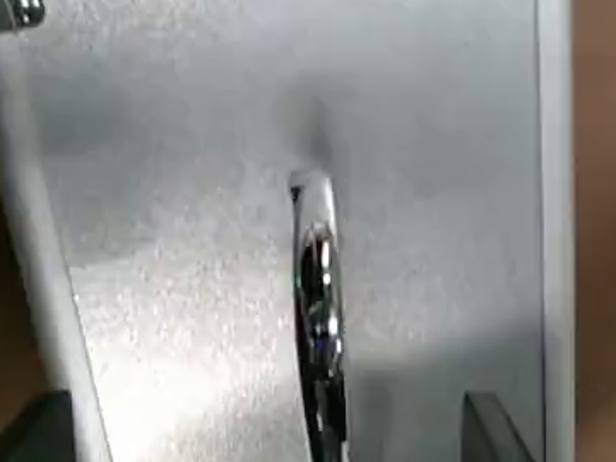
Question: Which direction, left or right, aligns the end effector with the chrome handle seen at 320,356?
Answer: right

